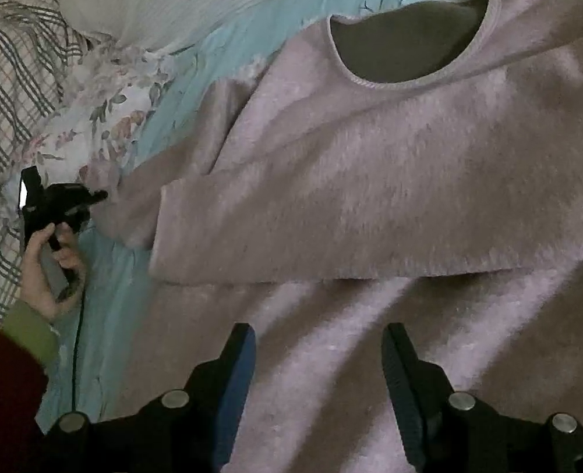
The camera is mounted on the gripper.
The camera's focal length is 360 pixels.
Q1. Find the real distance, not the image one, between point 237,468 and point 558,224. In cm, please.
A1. 21.1

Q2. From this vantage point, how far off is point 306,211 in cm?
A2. 23.4

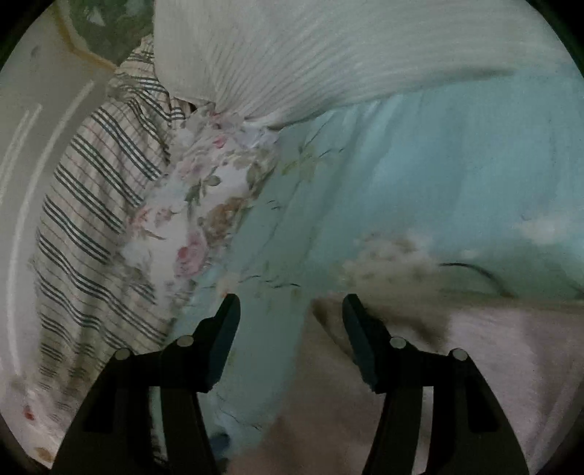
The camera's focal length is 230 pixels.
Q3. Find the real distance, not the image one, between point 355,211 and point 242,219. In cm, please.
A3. 20.7

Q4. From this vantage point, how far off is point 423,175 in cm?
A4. 11.0

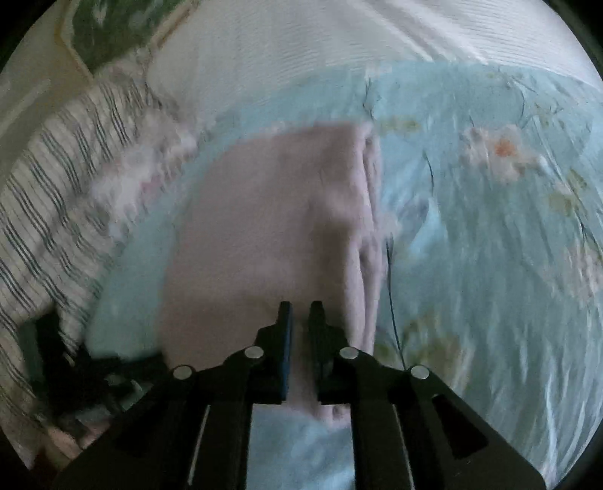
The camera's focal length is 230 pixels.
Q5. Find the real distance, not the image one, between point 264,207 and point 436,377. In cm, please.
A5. 18.2

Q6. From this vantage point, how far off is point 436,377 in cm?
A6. 6.2

